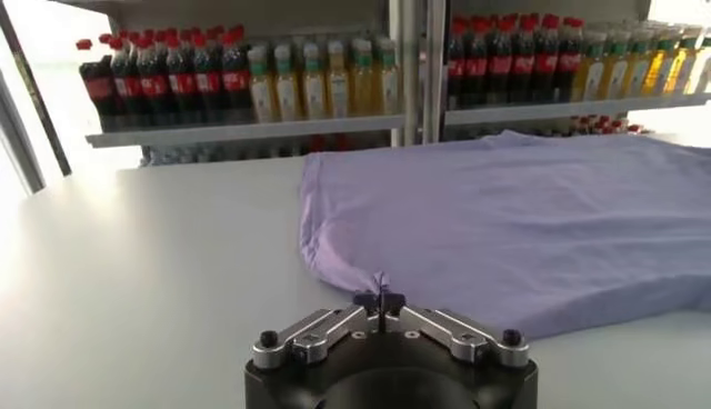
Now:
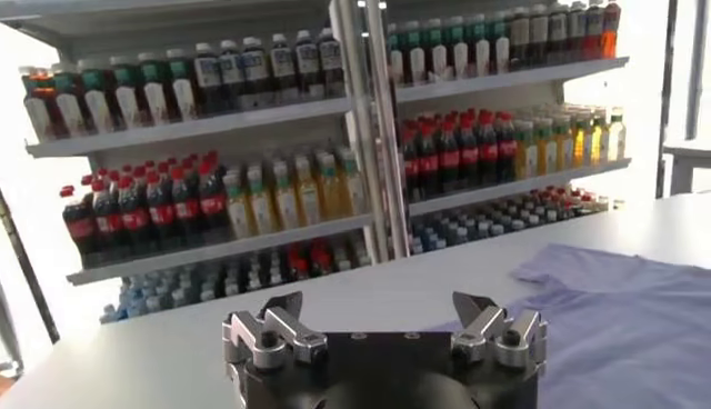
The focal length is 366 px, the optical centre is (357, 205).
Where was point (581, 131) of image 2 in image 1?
[661, 53]
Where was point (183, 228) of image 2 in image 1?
[204, 102]
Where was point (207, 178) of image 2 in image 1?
[231, 51]
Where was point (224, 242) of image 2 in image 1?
[245, 124]
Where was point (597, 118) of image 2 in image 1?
[685, 38]
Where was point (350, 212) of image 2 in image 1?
[380, 111]
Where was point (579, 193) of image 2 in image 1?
[636, 129]
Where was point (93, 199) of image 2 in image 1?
[112, 59]
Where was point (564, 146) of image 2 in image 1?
[636, 68]
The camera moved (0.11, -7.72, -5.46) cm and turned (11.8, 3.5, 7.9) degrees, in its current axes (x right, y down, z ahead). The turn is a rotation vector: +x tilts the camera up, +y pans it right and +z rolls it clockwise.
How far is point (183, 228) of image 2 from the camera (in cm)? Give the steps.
Match in image 1: (204, 102)
Lens distortion: small
Corrected for the turn = (204, 102) rotated by (-11.8, -3.5, -7.9) degrees = (174, 201)
Shift in y = 201 − 228 = -27 px
Pixels from centre = 201 − 205 = -4 px
Depth = (focal length × move down − pixels from centre × move ahead) ÷ shift = (366 × (-7.72) − (-4) × (-5.46)) ÷ (-27) = (-2825.52 − 21.84) ÷ (-27) = -2847.36 ÷ (-27) = 105.5 cm
